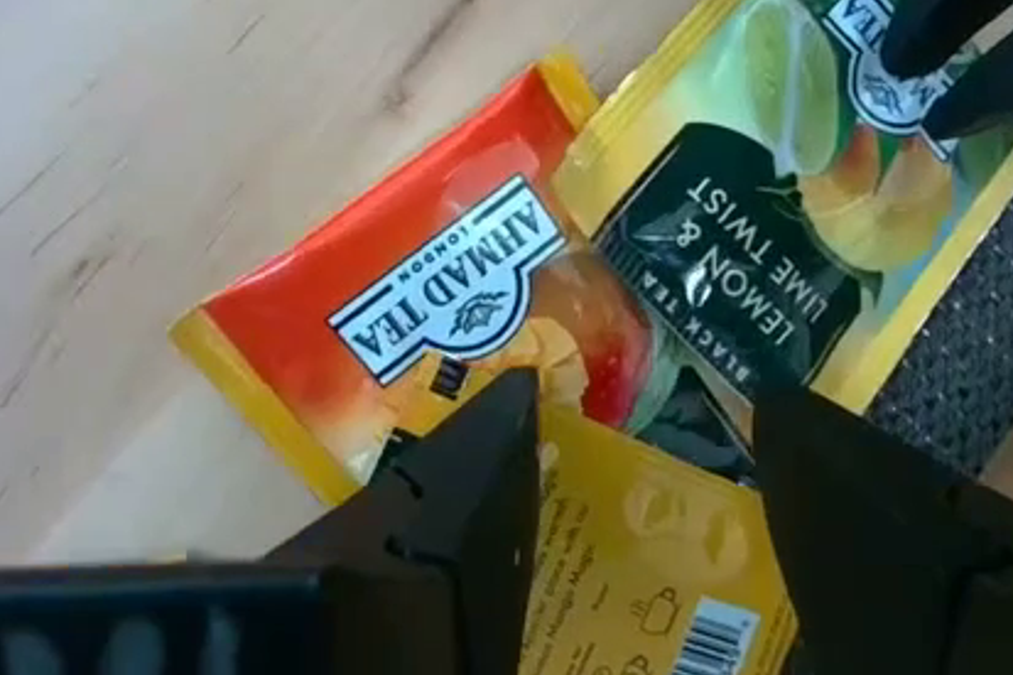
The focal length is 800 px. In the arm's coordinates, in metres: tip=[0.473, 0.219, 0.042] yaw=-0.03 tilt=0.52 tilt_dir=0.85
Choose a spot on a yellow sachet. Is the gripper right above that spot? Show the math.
Yellow sachet: at (638, 553)
Where the gripper would land: (643, 401)
Gap right in the image ~ 0.000 m
Gap up in the image ~ -0.022 m
Image right, in the arm's axes = (cos(yaw), sin(yaw)) = (cos(-0.03), sin(-0.03)) = (1.000, -0.030)
Image up, in the arm's axes = (-sin(yaw), cos(yaw)) = (0.030, 1.000)
Move = gap right * image right + gap up * image up = 0.000 * (1.000, -0.030) + (-0.022) * (0.030, 1.000) = (-0.001, -0.022) m
Goal = tip + move = (0.473, 0.219) + (-0.001, -0.022) = (0.472, 0.197) m
Distance to move = sqrt((-0.001)**2 + (-0.022)**2) = 0.022 m
Lined up (within 0.02 m)? 0.022 >= 0.02, so no
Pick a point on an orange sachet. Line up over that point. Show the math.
Orange sachet: at (418, 310)
Where the gripper would land: (643, 401)
Gap right in the image ~ -0.031 m
Gap up in the image ~ 0.013 m
Image right, in the arm's axes = (cos(yaw), sin(yaw)) = (cos(-0.03), sin(-0.03)) = (1.000, -0.030)
Image up, in the arm's axes = (-sin(yaw), cos(yaw)) = (0.030, 1.000)
Move = gap right * image right + gap up * image up = -0.031 * (1.000, -0.030) + 0.013 * (0.030, 1.000) = (-0.031, 0.014) m
Goal = tip + move = (0.473, 0.219) + (-0.031, 0.014) = (0.442, 0.233) m
Distance to move = sqrt((-0.031)**2 + 0.014**2) = 0.034 m
Already lined up (within 0.02 m)? 0.034 >= 0.02, so no
